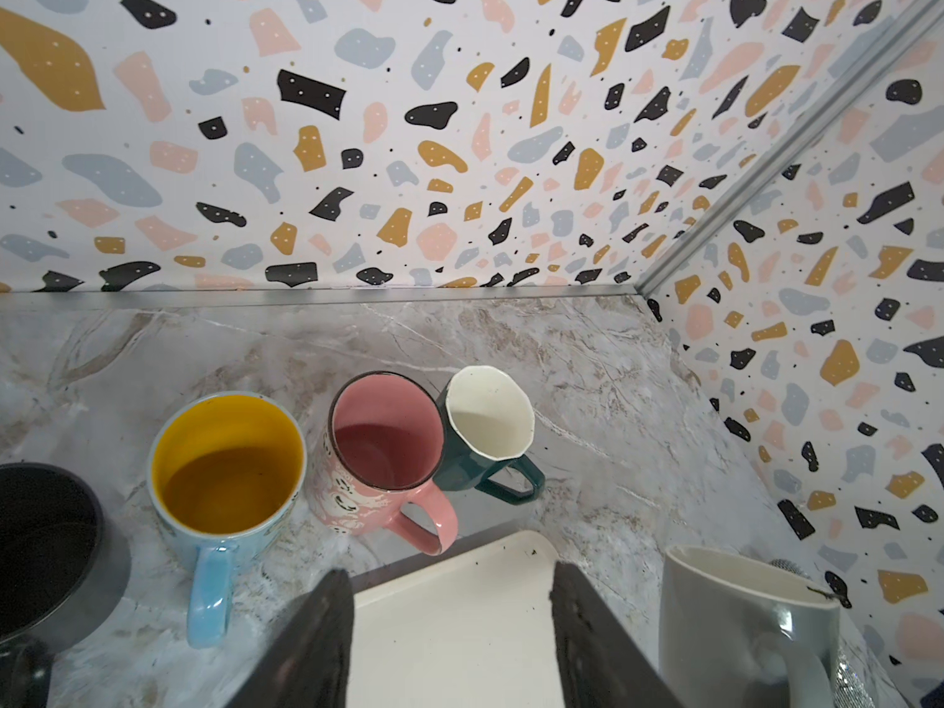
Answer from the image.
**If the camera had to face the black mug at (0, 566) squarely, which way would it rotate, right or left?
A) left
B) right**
A) left

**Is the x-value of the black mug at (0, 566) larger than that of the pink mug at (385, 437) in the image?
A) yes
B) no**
B) no

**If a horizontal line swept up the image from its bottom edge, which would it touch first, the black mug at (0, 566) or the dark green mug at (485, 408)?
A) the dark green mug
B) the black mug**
B) the black mug

